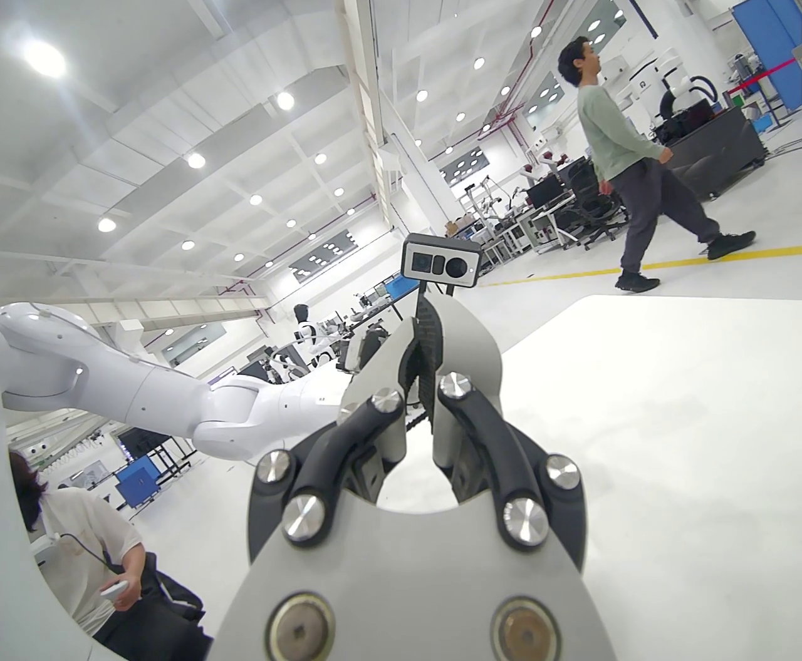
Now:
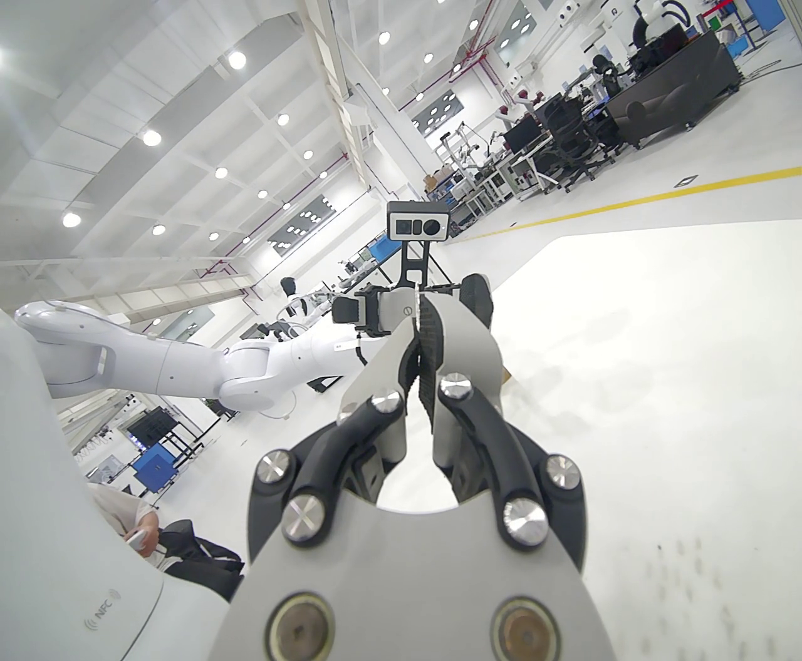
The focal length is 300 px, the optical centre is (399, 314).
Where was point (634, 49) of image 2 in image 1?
[660, 120]
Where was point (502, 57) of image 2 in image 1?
[529, 121]
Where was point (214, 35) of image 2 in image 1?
[267, 77]
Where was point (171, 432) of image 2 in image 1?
[161, 446]
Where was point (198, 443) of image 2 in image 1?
[185, 461]
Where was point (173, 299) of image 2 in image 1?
[189, 312]
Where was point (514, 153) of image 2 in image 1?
[536, 208]
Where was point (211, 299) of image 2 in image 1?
[226, 316]
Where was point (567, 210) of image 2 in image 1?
[585, 267]
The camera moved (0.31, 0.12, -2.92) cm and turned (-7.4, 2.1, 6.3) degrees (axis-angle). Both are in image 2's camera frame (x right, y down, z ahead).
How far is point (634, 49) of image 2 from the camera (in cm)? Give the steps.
Same point in image 1: (660, 120)
Lens distortion: too large to triangulate
Depth ≈ 246.3 cm
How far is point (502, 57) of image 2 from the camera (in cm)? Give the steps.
Same point in image 1: (529, 121)
Lens distortion: too large to triangulate
Depth ≈ 518.9 cm
